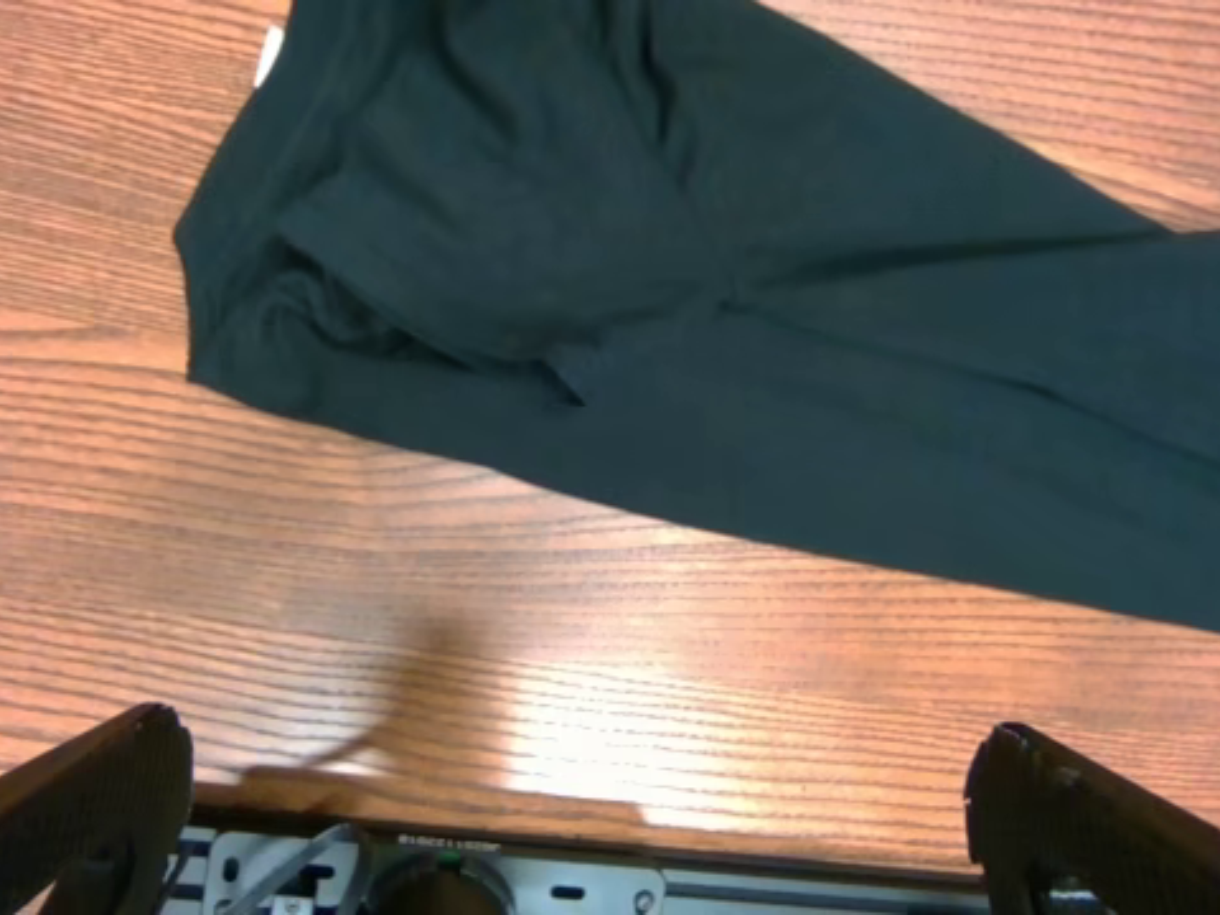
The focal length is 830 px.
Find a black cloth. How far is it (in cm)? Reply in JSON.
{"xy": [608, 252], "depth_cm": 37.3}
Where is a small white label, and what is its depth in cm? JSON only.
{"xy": [263, 67], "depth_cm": 34.6}
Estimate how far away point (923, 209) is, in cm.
39.0
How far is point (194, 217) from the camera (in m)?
0.346
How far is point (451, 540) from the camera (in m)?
0.376
